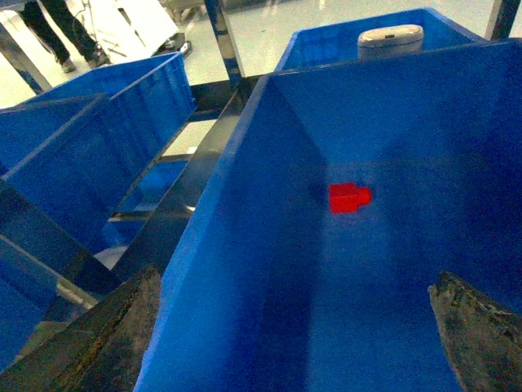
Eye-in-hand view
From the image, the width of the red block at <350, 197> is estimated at 4.4 cm.
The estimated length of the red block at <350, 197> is 6.2 cm.
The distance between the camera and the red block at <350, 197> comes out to 45.9 cm.
